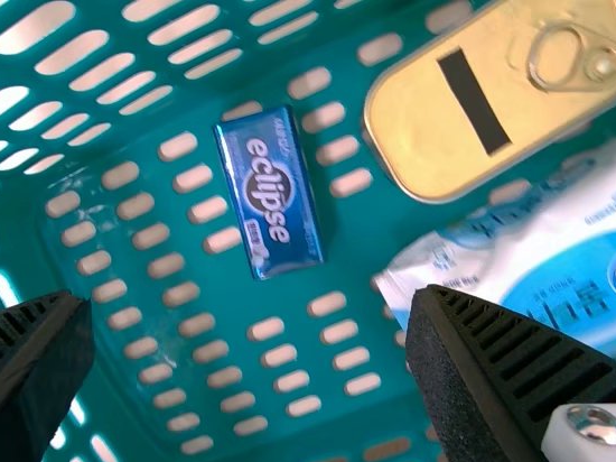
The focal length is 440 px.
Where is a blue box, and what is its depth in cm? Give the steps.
Position in the image: (266, 173)
Edge pixels: (251, 115), (290, 270)
Apparent span = √((290 − 251)² + (270 − 115)²) = 160 px
Physical span ≈ 7.6 cm
Distance from the camera = focal length × physical span / apparent span = 440 × 7.6 / 160 = 20.9 cm
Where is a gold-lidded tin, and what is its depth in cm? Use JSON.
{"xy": [532, 67], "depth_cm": 16.5}
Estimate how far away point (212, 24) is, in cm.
15.4
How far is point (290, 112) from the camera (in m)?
0.204
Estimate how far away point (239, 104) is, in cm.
22.4
